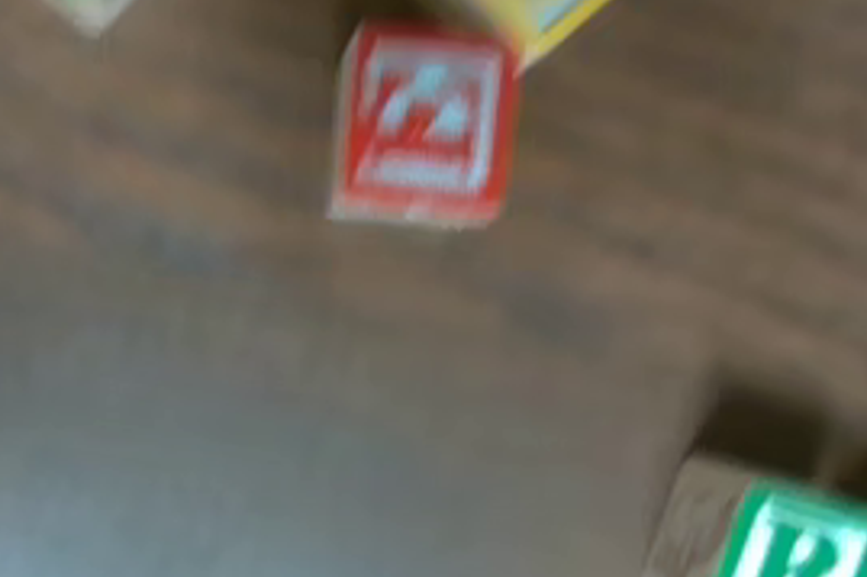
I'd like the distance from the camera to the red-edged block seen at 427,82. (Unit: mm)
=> Roughly 181 mm
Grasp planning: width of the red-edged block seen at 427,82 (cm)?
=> Roughly 3 cm
